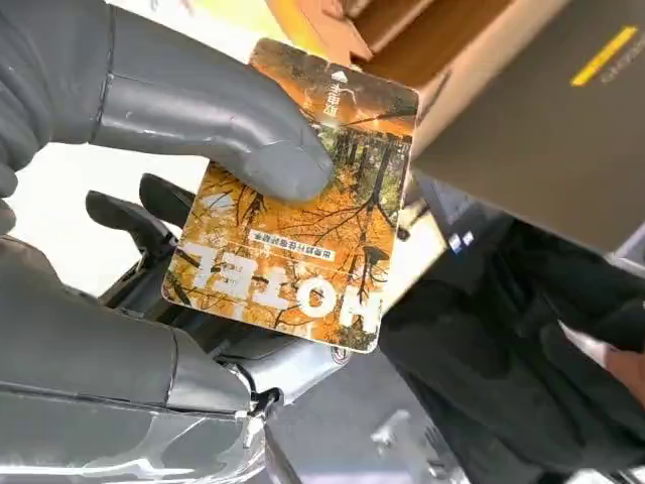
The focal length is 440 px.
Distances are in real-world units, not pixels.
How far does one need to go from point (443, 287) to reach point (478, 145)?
1.152 feet

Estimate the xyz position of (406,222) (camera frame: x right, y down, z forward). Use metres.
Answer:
(0.109, -0.025, 0.567)

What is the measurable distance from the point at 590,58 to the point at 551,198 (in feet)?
0.550

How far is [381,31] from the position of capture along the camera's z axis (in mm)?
234

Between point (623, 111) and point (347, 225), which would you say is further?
point (623, 111)

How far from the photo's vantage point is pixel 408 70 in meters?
0.256

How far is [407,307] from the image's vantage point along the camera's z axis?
0.737m

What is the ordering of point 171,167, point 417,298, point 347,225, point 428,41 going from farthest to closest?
point 417,298, point 171,167, point 428,41, point 347,225

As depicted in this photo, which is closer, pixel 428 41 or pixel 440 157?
pixel 428 41

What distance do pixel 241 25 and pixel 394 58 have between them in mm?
118

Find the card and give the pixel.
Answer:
(301,207)

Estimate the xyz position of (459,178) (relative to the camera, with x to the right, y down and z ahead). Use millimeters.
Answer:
(134, -62, 431)

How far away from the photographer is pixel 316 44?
0.938 ft

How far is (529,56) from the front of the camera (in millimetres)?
468

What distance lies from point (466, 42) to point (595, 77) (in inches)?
9.00

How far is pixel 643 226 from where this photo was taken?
0.962 ft

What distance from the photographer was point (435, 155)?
1.562 feet

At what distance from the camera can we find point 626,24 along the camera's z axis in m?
0.409
